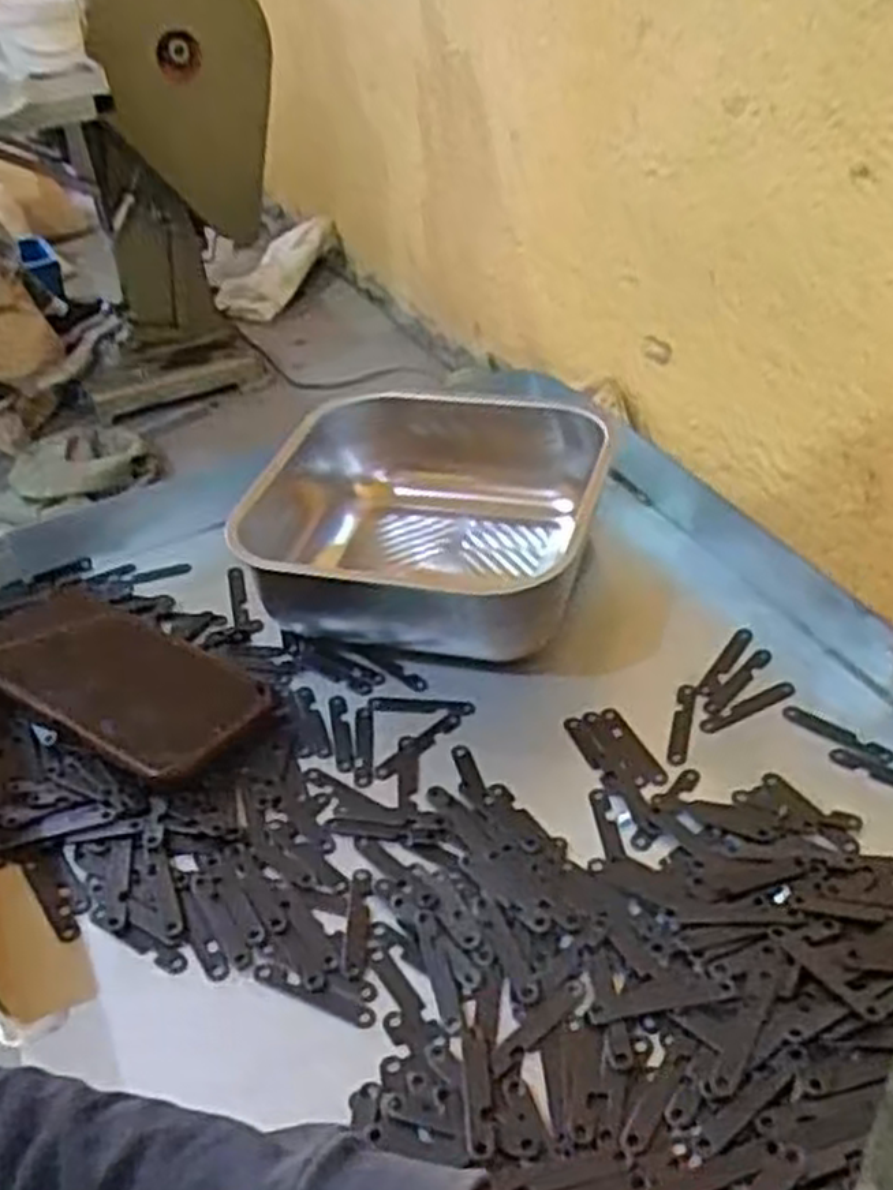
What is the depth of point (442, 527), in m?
0.560
